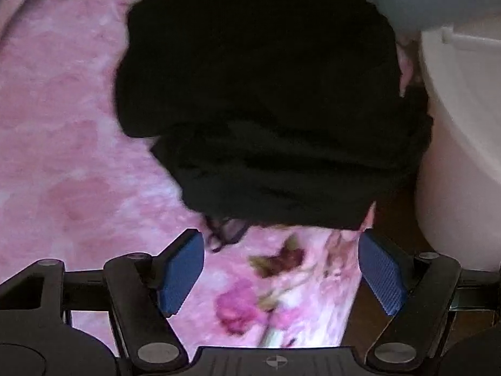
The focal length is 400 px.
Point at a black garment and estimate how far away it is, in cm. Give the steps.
Position in the image: (261, 67)
Endpoints: (153, 147), (395, 55)
Size in the image = √((395 - 153)² + (147 - 55)²) = 259 px
Actual size ≈ 33.0 cm
Distance from the camera = focal length · actual size / size in the image = 400 · 33.0 / 259 = 51.0 cm
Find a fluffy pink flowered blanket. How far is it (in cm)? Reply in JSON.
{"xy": [39, 149], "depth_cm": 55.8}
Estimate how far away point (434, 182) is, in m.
0.633
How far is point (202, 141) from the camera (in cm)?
45.1
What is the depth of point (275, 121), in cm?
43.0
